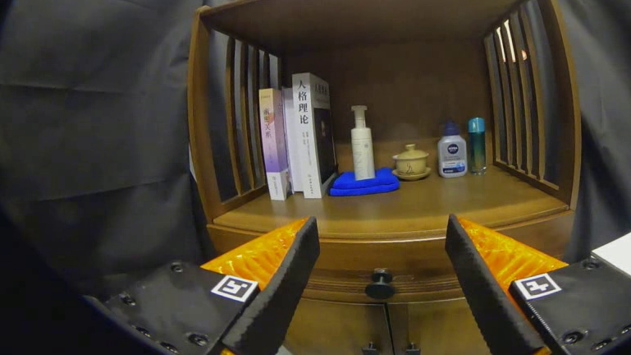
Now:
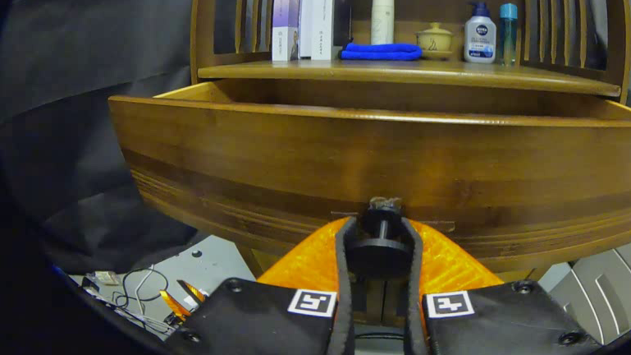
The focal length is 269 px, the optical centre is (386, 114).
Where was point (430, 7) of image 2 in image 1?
[404, 118]
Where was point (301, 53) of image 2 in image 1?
[295, 188]
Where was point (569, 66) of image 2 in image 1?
[530, 175]
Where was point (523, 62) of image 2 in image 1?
[495, 163]
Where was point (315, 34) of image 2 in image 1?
[304, 177]
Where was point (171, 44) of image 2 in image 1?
[168, 151]
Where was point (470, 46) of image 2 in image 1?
[443, 164]
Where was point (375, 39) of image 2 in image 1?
[358, 170]
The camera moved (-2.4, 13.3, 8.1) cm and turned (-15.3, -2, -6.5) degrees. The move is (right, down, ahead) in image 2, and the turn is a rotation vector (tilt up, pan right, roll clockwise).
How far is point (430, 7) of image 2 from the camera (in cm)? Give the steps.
Same point in image 1: (404, 118)
Lens distortion: too large to triangulate
Depth by eye ≈ 55.4 cm
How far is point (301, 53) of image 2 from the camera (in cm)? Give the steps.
Same point in image 1: (295, 188)
Lens distortion: too large to triangulate
Depth by eye ≈ 44.6 cm
